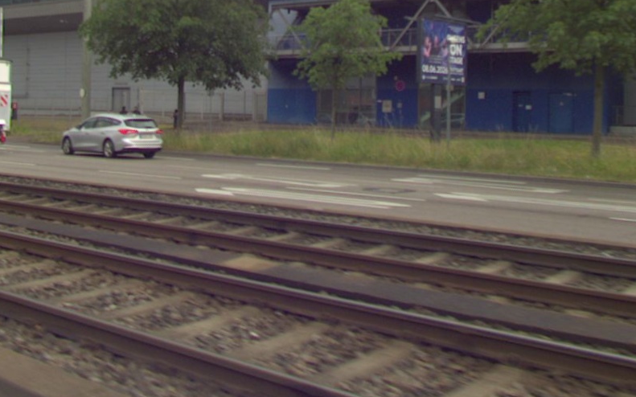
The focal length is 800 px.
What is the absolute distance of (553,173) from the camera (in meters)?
21.1

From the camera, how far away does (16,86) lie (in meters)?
27.2

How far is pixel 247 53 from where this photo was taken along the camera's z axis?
35.1m

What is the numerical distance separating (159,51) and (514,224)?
80.1ft

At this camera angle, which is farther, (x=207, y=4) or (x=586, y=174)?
(x=207, y=4)

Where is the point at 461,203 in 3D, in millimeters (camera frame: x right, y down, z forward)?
(2404, 64, 14065)

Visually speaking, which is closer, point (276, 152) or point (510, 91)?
point (276, 152)

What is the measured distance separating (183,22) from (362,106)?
1769 cm

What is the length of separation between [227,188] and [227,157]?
14129mm

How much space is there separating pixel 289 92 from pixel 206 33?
75.3 feet

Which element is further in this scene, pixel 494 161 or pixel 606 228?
pixel 494 161

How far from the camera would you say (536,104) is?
151ft

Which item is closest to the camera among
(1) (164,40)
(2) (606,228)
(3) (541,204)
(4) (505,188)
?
(2) (606,228)

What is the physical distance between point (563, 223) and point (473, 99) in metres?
37.6

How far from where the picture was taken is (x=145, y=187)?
49.8ft

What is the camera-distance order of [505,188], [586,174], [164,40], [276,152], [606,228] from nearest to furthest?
[606,228] → [505,188] → [586,174] → [276,152] → [164,40]

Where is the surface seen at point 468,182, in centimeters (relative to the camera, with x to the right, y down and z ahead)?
(367, -43, 2039)

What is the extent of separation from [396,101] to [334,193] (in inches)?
1414

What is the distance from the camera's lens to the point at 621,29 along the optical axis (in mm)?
22759

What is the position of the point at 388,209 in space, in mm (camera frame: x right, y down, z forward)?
(1027, 140, 12218)

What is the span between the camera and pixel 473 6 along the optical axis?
155 feet

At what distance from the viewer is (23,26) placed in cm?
7236

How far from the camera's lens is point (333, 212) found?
35.1ft
